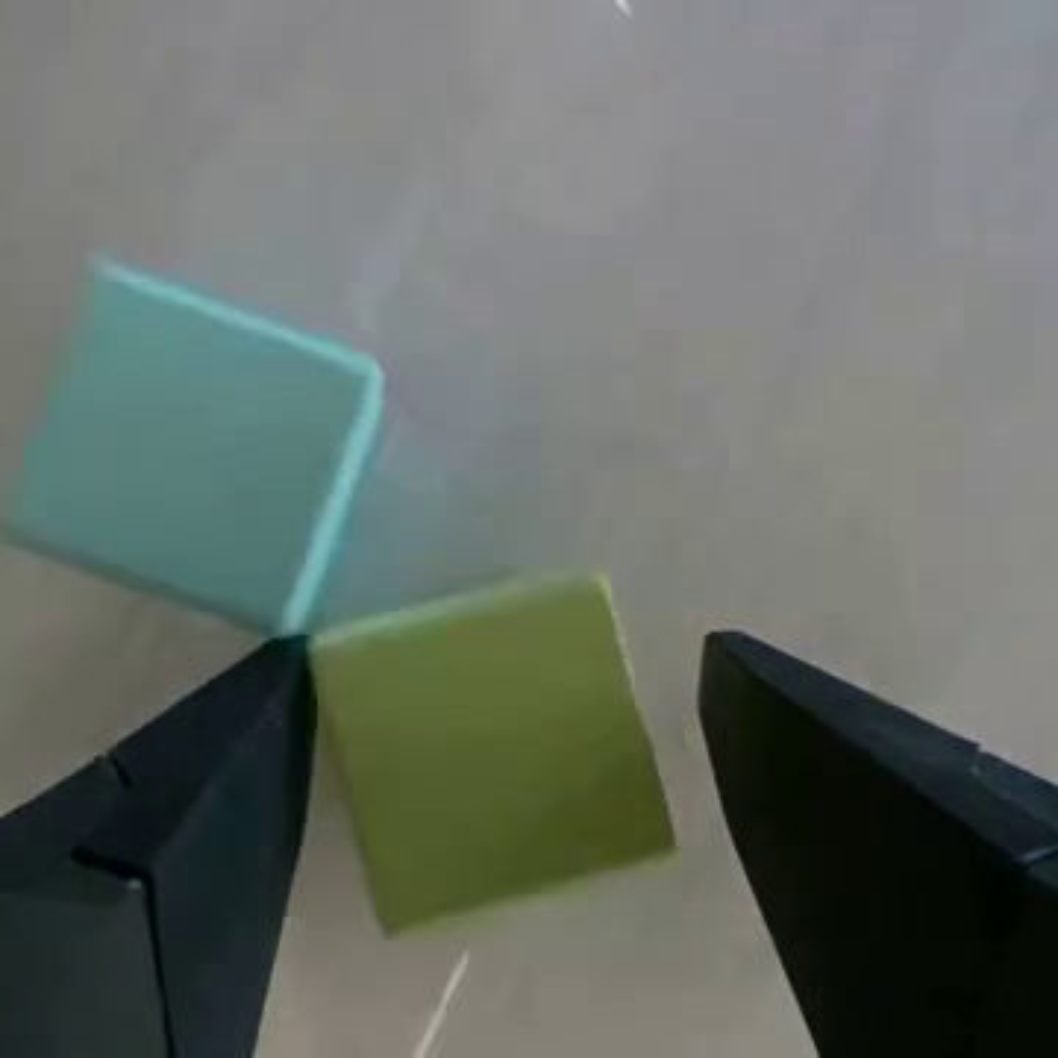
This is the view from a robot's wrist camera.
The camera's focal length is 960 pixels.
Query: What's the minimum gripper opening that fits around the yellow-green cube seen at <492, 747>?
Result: 3.2 cm.
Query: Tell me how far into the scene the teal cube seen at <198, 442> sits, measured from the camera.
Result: 9.7 cm.
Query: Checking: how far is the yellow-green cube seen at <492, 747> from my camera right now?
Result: 9.9 cm.
